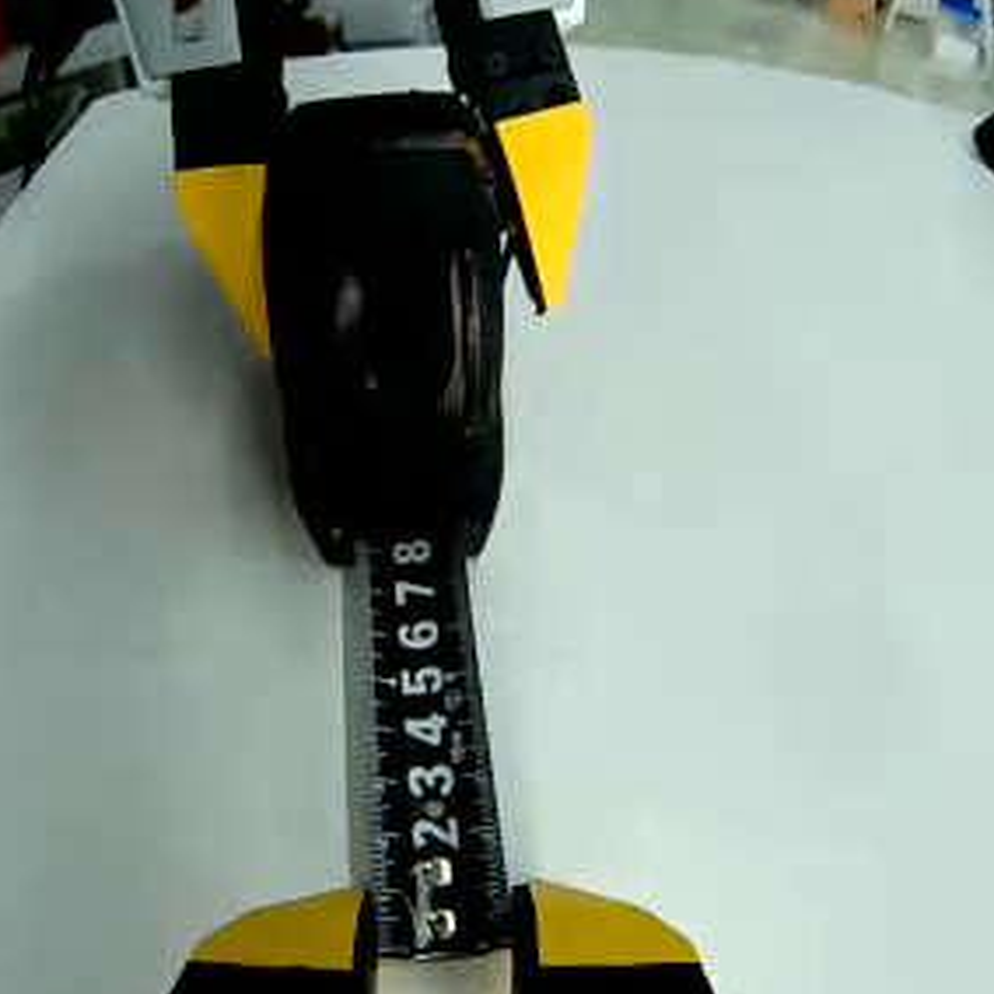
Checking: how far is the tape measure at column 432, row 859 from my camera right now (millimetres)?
Around 115 millimetres.
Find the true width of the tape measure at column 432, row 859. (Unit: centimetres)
Around 2.4 centimetres.
